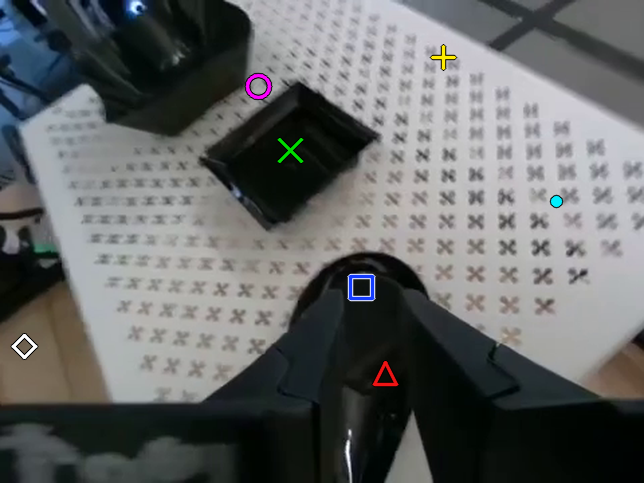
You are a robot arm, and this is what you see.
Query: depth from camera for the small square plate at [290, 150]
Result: 20.0cm.
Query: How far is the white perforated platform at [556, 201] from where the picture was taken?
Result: 16.1cm.
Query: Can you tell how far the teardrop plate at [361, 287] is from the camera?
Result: 14.8cm.
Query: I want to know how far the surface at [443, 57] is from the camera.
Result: 21.6cm.
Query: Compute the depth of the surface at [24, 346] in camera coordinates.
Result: 40.2cm.
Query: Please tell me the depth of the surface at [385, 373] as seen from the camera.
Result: 12.5cm.
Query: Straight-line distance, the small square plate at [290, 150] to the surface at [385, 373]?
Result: 11.4cm.
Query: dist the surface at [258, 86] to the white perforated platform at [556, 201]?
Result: 16.6cm.
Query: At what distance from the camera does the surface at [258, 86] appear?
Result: 24.5cm.
